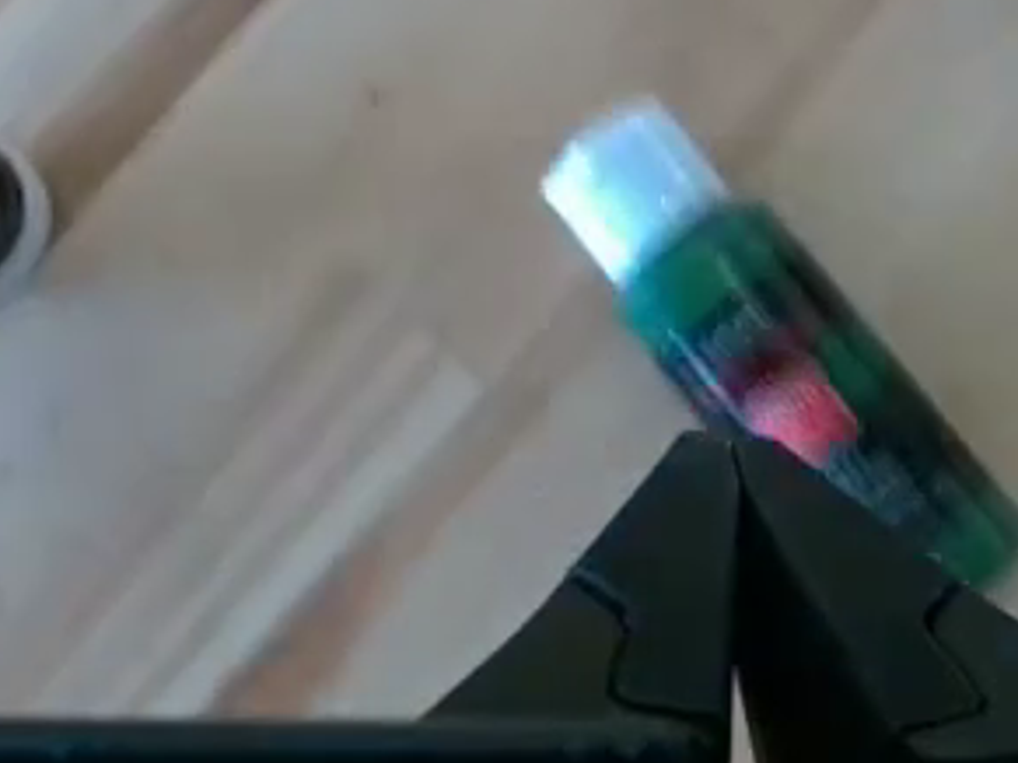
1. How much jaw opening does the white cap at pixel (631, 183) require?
Around 1.0 inches
